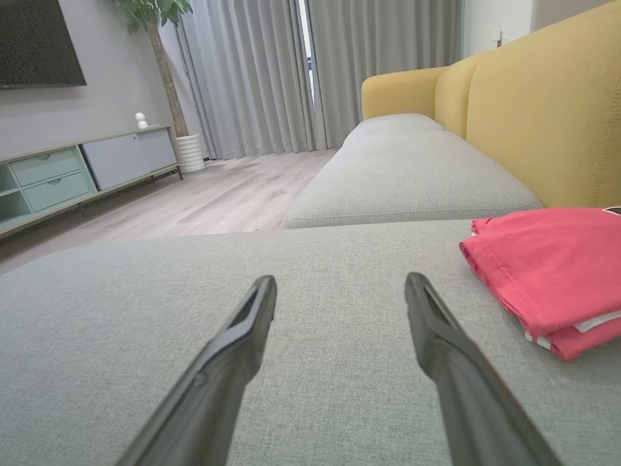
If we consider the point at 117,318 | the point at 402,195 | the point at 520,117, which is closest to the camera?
the point at 117,318

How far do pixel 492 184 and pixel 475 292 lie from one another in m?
0.47

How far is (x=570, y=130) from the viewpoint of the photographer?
21.69 inches

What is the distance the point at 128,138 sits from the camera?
101.18 inches

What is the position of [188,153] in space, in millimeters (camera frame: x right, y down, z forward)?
(-1212, -787, 3358)

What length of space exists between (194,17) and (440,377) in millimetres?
4432

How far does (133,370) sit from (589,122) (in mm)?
717

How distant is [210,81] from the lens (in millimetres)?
3850

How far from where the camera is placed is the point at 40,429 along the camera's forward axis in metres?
0.22

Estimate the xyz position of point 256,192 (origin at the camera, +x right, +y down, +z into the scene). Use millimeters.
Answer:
(-377, -282, 2317)

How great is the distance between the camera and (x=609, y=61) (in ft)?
1.51

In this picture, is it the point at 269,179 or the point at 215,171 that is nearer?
the point at 269,179

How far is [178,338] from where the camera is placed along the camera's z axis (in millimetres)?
283

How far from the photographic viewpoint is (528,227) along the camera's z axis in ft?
0.90

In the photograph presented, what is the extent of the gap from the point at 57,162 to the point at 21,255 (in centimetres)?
60.1

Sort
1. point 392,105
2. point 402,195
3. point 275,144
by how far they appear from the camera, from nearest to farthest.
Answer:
point 402,195, point 392,105, point 275,144

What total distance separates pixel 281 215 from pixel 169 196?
1.27m

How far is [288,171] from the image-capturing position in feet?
9.46

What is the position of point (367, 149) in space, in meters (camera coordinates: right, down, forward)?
(0.198, -0.288, 1.121)

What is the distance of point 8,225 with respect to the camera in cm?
176.2

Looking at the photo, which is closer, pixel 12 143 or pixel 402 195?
pixel 402 195

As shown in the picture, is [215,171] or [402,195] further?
[215,171]

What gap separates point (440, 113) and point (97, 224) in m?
2.36
